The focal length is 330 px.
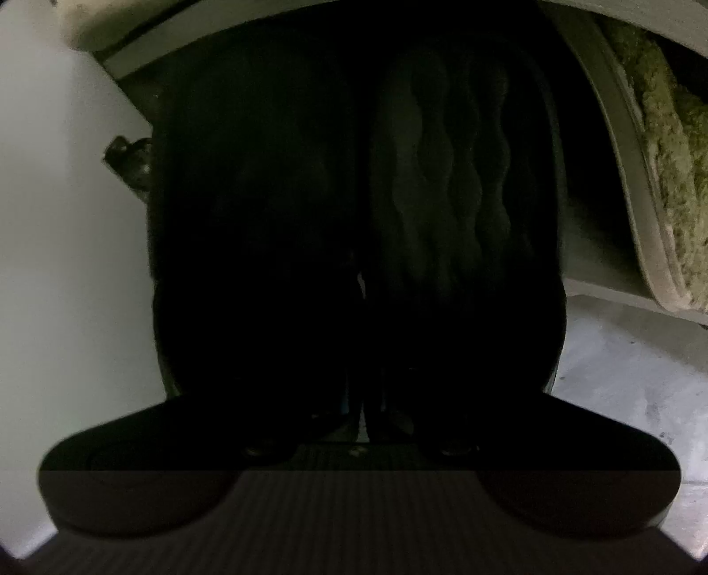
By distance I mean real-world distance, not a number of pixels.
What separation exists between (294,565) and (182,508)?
19 mm

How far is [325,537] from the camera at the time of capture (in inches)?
1.40

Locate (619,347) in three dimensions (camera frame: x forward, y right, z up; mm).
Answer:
(324, 336, -82)

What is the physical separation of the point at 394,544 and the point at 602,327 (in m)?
0.434

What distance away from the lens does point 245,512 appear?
0.038 m

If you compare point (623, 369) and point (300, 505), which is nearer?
point (300, 505)

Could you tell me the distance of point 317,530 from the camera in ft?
0.120

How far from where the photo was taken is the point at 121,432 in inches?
2.01

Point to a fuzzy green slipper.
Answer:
(668, 168)

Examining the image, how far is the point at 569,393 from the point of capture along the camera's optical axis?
340 mm

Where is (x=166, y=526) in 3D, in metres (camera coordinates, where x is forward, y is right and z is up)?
(0.032, -0.028, -0.036)

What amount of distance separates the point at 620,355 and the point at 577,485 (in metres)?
0.423

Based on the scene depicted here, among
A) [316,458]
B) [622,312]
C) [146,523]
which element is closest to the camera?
[146,523]

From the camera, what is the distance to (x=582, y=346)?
35.4 cm

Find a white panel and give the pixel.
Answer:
[67, 221]

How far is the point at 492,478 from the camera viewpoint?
4.6cm

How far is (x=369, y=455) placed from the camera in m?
0.054

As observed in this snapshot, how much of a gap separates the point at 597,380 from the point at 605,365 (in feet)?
0.077

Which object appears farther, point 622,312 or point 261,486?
point 622,312
